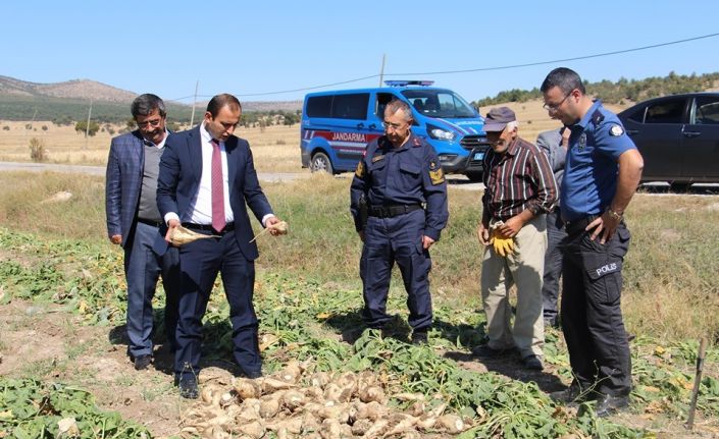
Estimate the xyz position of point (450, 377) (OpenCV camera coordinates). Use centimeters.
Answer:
(58, 101, 482)

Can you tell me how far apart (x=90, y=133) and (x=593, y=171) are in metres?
65.9

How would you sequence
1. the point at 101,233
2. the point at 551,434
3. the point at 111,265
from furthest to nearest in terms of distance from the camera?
the point at 101,233 > the point at 111,265 > the point at 551,434

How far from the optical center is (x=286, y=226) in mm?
5039

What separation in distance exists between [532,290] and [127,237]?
3009 millimetres

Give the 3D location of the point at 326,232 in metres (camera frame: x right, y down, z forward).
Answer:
(-0.47, 0.19, 10.77)

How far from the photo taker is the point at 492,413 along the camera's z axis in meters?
4.36

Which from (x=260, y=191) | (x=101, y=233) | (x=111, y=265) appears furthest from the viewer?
(x=101, y=233)

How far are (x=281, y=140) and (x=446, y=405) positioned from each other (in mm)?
42642

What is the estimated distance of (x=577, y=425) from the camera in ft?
13.6

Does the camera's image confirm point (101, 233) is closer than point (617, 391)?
No

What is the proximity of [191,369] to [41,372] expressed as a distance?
50.5 inches

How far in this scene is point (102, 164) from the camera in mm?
27531

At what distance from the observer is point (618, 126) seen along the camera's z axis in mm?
4219

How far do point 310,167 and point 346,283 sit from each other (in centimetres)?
882

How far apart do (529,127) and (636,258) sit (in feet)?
104

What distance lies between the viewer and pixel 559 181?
6441mm

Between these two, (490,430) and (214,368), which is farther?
(214,368)

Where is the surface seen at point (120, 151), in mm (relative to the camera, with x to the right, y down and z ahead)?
(-1762, -505, 5547)

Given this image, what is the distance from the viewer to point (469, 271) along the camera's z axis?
884 cm

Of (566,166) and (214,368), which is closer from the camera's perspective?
(566,166)

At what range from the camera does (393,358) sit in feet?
17.3

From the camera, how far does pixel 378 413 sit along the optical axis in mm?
4359
